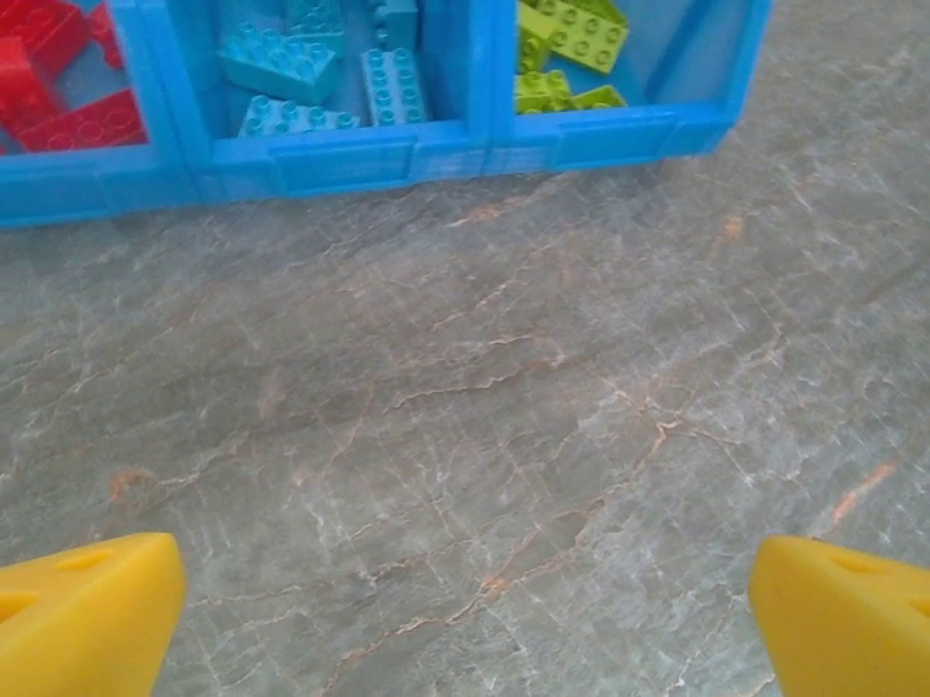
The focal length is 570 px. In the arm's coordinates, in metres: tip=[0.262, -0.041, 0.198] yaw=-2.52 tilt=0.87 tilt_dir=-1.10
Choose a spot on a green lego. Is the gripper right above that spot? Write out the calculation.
Green lego: pixel (589, 39)
Where the gripper would land: (401, 583)
Error right in the picture ≈ 0.116 m
Error up in the picture ≈ 0.346 m
Picture right, in the arm's axes = (cos(yaw), sin(yaw)) = (cos(-2.52), sin(-2.52)) = (-0.813, -0.582)
Picture up, in the arm's axes = (-sin(yaw), cos(yaw)) = (0.582, -0.813)
Move = error right · picture right + error up · picture up = 0.116 · (-0.813, -0.582) + 0.346 · (0.582, -0.813) = (0.107, -0.349) m
New position = tip + move = (0.262, -0.041) + (0.107, -0.349) = (0.369, -0.390) m
Length of the move = √(0.107² + (-0.349)²) = 0.365 m
Lined up (within 0.02 m)? 0.365 ≥ 0.02, so no
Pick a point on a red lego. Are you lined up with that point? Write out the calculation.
Red lego: pixel (108, 122)
Where the gripper would land: (401, 583)
Error right in the picture ≈ -0.170 m
Error up in the picture ≈ 0.232 m
Picture right, in the arm's axes = (cos(yaw), sin(yaw)) = (cos(-2.52), sin(-2.52)) = (-0.813, -0.582)
Picture up, in the arm's axes = (-sin(yaw), cos(yaw)) = (0.582, -0.813)
Move = error right · picture right + error up · picture up = -0.170 · (-0.813, -0.582) + 0.232 · (0.582, -0.813) = (0.273, -0.090) m
New position = tip + move = (0.262, -0.041) + (0.273, -0.090) = (0.535, -0.131) m
Length of the move = √(0.273² + (-0.090)²) = 0.287 m
Lined up (within 0.02 m)? 0.287 ≥ 0.02, so no
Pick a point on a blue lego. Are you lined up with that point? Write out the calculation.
Blue lego: pixel (393, 73)
Where the gripper would land: (401, 583)
Error right in the picture ≈ -0.017 m
Error up in the picture ≈ 0.291 m
Picture right, in the arm's axes = (cos(yaw), sin(yaw)) = (cos(-2.52), sin(-2.52)) = (-0.813, -0.582)
Picture up, in the arm's axes = (-sin(yaw), cos(yaw)) = (0.582, -0.813)
Move = error right · picture right + error up · picture up = -0.017 · (-0.813, -0.582) + 0.291 · (0.582, -0.813) = (0.183, -0.227) m
New position = tip + move = (0.262, -0.041) + (0.183, -0.227) = (0.445, -0.268) m
Length of the move = √(0.183² + (-0.227)²) = 0.292 m
Lined up (within 0.02 m)? 0.292 ≥ 0.02, so no
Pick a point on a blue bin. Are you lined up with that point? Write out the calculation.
Blue bin: pixel (47, 188)
Where the gripper would land: (401, 583)
Error right in the picture ≈ -0.175 m
Error up in the picture ≈ 0.172 m
Picture right, in the arm's axes = (cos(yaw), sin(yaw)) = (cos(-2.52), sin(-2.52)) = (-0.813, -0.582)
Picture up, in the arm's axes = (-sin(yaw), cos(yaw)) = (0.582, -0.813)
Move = error right · picture right + error up · picture up = -0.175 · (-0.813, -0.582) + 0.172 · (0.582, -0.813) = (0.242, -0.038) m
New position = tip + move = (0.262, -0.041) + (0.242, -0.038) = (0.504, -0.079) m
Length of the move = √(0.242² + (-0.038)²) = 0.245 m
Lined up (within 0.02 m)? 0.245 ≥ 0.02, so no
